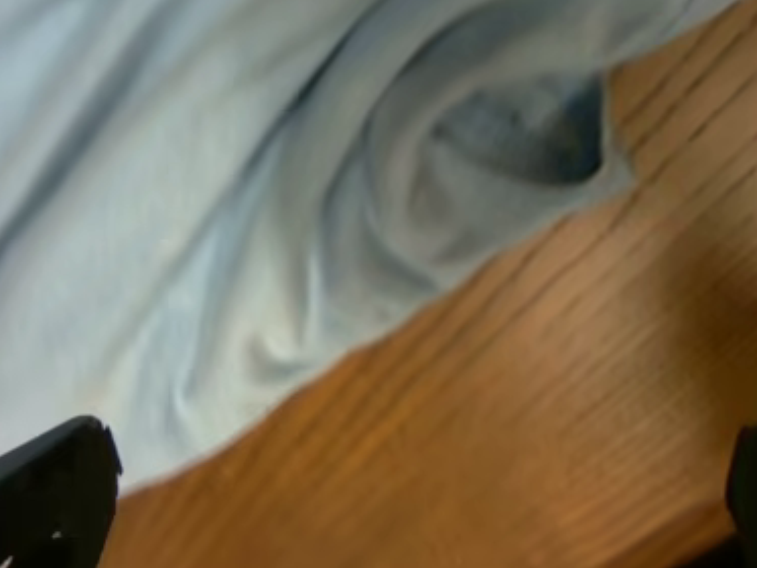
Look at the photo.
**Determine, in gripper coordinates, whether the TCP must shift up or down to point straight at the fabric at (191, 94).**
For pointing at the fabric at (191, 94), the required vertical shift in gripper coordinates is up.

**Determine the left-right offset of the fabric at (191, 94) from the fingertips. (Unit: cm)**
Measured left/right from the fingertips, the fabric at (191, 94) sits 5.9 centimetres left.

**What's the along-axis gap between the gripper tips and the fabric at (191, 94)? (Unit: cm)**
The approach-axis offset between the TCP and the fabric at (191, 94) is 9.2 centimetres.

